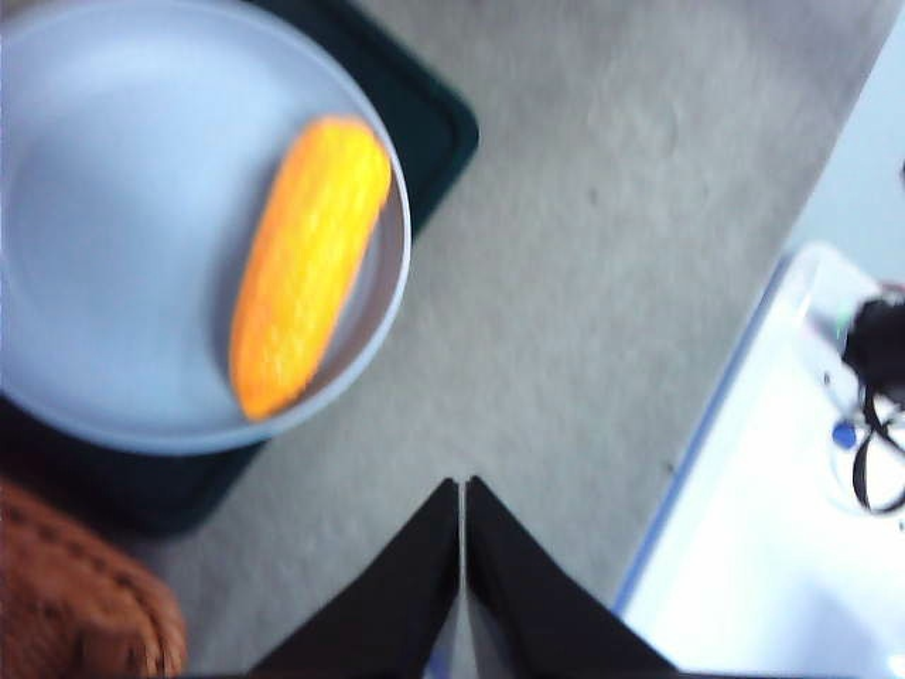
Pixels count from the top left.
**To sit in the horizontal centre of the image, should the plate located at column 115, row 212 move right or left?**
right

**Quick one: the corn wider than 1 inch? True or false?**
true

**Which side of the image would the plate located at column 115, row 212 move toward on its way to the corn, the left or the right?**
right

